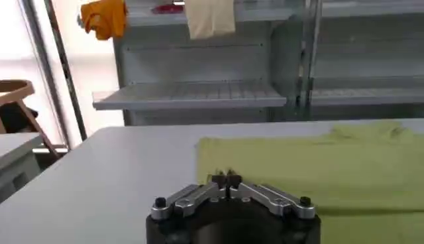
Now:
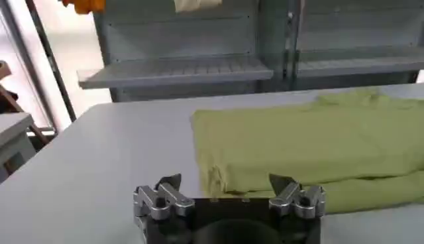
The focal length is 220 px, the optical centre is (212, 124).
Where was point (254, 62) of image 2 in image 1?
[267, 89]
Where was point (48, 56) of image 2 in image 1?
[67, 77]
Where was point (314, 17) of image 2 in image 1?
[328, 46]
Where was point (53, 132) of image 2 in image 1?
[66, 150]
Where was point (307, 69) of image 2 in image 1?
[321, 98]
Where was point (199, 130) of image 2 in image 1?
[204, 161]
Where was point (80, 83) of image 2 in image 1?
[94, 104]
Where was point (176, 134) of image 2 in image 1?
[180, 164]
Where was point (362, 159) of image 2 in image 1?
[388, 206]
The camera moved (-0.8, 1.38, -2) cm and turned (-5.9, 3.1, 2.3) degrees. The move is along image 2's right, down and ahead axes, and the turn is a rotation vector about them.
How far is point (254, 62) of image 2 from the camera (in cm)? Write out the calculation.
In image 1: (267, 89)
Lens distortion: small
Corrected for the turn = (267, 89) rotated by (5.9, -3.1, -2.3) degrees = (254, 64)
Shift in y = 64 - 62 = 2 px, too small to triangulate
Depth by eye ≈ 114.3 cm
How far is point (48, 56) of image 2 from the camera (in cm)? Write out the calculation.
In image 1: (67, 77)
Lens distortion: small
Corrected for the turn = (67, 77) rotated by (5.9, -3.1, -2.3) degrees = (43, 57)
Shift in x = 43 - 48 = -5 px, too small to triangulate
Depth by eye ≈ 83.3 cm
